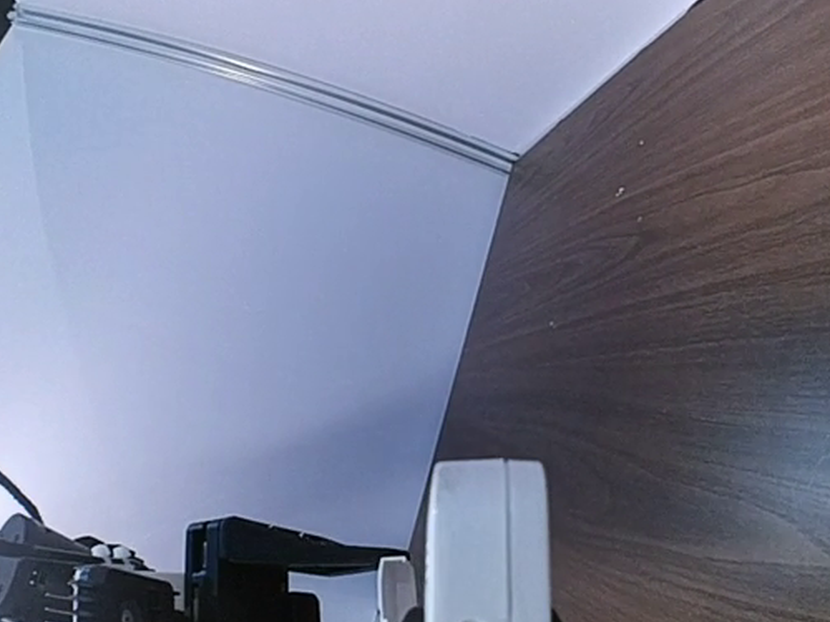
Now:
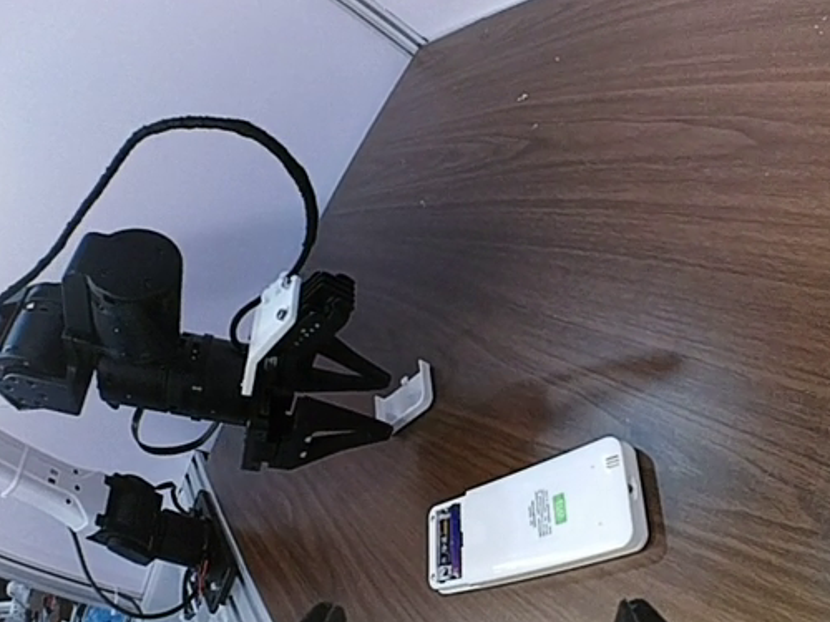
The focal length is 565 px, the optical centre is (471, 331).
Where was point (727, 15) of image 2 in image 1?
[787, 43]
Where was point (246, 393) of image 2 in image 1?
moved
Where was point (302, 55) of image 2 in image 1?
[403, 201]
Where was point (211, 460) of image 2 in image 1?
hidden
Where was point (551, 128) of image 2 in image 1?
[655, 217]
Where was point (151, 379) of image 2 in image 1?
moved
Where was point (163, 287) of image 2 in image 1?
moved
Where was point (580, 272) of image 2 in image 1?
[718, 366]
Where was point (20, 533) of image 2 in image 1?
out of view
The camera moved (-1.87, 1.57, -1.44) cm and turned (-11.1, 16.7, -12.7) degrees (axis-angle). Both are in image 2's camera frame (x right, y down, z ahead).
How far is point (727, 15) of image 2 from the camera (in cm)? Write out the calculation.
In image 1: (787, 43)
Lens distortion: too large to triangulate
Depth ≈ 32.8 cm
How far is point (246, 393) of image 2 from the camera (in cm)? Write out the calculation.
In image 1: it moved, so can't triangulate
Depth ≈ 32.9 cm
